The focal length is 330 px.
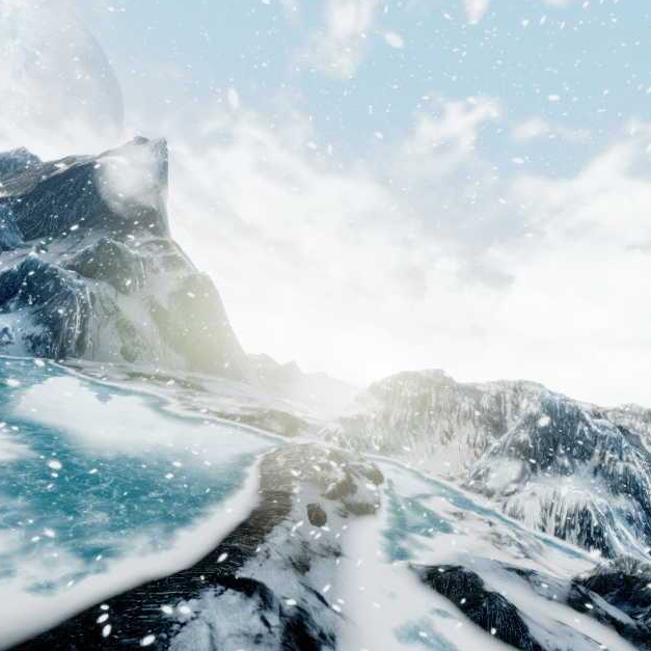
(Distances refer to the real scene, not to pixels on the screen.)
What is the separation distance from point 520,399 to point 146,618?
22.7 meters

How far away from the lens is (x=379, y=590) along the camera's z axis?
5.49 metres

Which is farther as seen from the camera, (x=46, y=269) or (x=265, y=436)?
(x=46, y=269)

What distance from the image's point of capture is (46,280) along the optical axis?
2267 cm

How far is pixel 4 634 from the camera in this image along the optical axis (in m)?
3.13

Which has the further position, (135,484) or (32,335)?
(32,335)

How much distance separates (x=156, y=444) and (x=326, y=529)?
6362mm

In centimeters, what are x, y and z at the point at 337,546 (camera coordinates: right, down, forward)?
(23, 414, 617)

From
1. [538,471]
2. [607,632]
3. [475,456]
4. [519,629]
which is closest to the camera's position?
[519,629]

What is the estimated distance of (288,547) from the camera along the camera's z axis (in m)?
5.37

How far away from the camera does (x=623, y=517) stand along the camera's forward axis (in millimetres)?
11994

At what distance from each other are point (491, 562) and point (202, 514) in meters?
6.21

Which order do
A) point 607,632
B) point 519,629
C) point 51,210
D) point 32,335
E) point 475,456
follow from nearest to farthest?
point 519,629 < point 607,632 < point 475,456 < point 32,335 < point 51,210

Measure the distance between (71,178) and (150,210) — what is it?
9.36m

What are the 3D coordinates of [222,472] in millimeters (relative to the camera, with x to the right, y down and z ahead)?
(-2866, 4131, 9221)

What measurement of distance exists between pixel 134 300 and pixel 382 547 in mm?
30478

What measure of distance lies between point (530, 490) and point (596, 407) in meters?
12.1

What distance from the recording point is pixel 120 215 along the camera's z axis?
44.0m

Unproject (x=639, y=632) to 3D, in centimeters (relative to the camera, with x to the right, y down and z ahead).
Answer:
(534, 525, 562)

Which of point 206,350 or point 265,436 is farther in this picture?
point 206,350

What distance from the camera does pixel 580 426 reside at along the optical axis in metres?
16.5

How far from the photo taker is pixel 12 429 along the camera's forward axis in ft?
27.3

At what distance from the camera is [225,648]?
310 centimetres
